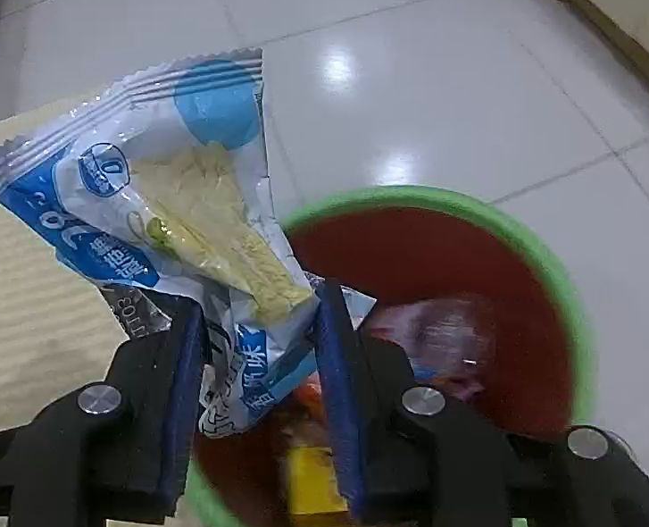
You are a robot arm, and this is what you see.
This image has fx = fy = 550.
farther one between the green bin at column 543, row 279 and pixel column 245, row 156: the green bin at column 543, row 279
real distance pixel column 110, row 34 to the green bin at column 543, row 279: 132.8 cm
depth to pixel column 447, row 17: 117.6 cm
